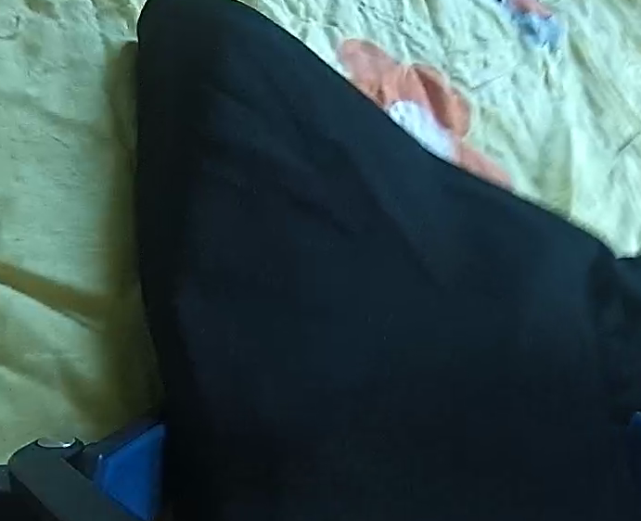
Input: Work out whether pixel 27,120 or pixel 49,497 is the more distant one. Reply in plain English.
Output: Between pixel 27,120 and pixel 49,497, the object deeper in the scene is pixel 27,120.
Input: depth from camera for pixel 388,400
A rough figure will do. Reply in plain English.
Output: Along the camera's viewing axis, pixel 388,400 is 16 cm out.
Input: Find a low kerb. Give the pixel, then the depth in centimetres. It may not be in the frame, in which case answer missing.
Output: missing
Input: Not the pixel distance, the real one: how far is pixel 426,126 from the black pants at 381,291? A rough figure will do. Reply in plain English. It may not be in the frame, in which case answer missing.
Output: A straight line from pixel 426,126 to the black pants at 381,291 would be 13 cm long.
